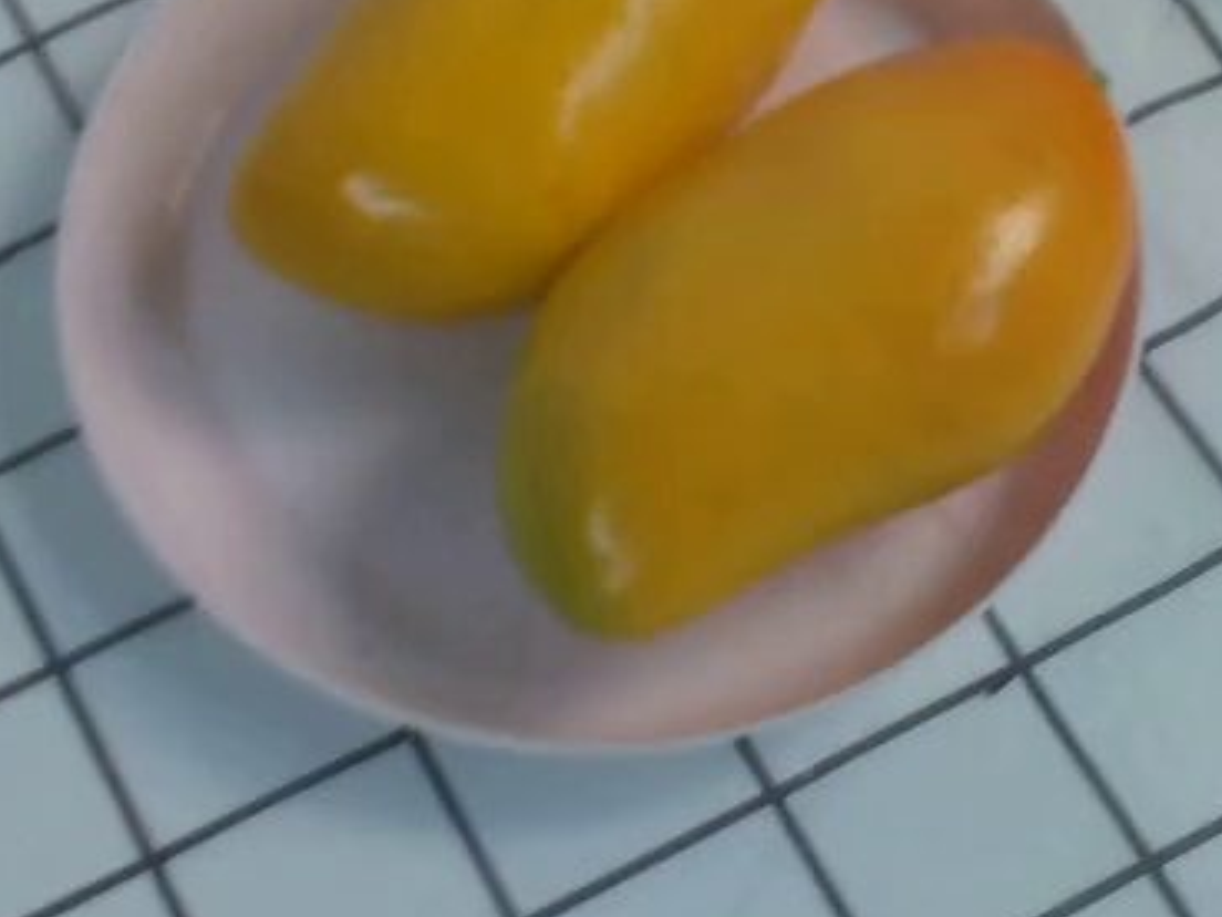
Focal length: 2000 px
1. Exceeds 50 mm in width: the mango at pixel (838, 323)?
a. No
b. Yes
b. Yes
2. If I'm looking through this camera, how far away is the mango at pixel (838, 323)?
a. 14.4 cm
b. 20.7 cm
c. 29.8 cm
c. 29.8 cm
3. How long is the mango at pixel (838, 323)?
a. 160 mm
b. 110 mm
b. 110 mm
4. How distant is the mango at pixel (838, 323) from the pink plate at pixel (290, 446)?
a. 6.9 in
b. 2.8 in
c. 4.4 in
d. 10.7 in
c. 4.4 in
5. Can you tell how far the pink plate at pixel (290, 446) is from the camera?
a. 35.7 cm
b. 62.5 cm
a. 35.7 cm
